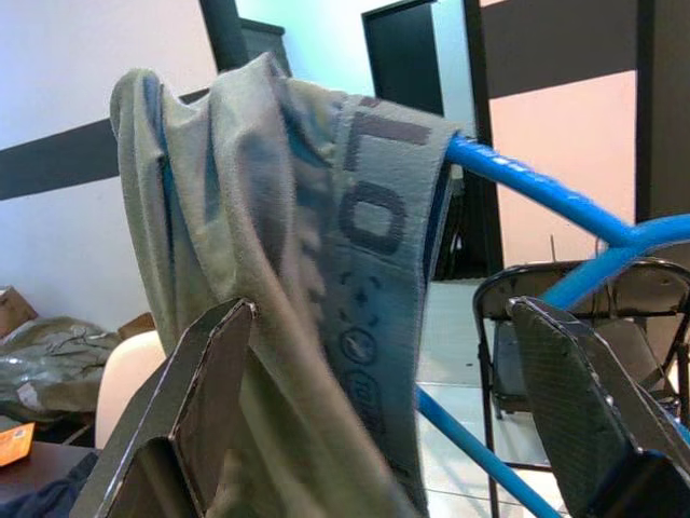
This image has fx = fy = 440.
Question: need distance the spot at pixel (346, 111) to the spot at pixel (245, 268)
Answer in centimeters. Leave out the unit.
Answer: 5.2

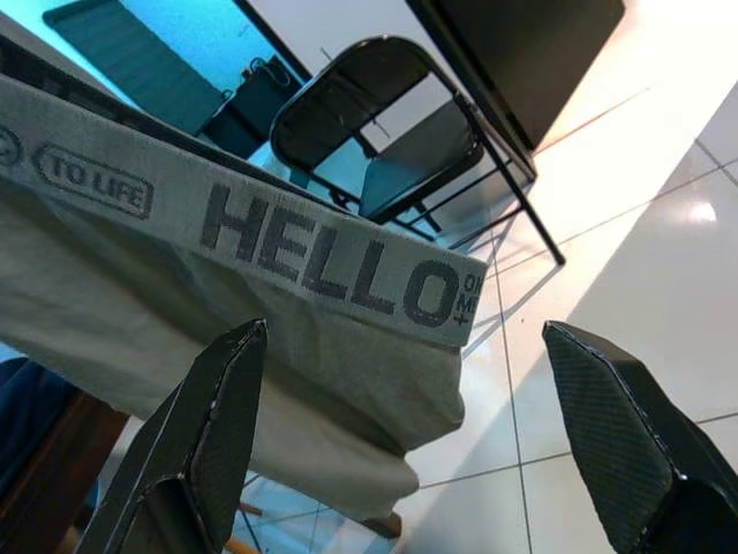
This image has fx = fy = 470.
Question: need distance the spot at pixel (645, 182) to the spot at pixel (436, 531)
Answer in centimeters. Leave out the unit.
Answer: 89.3

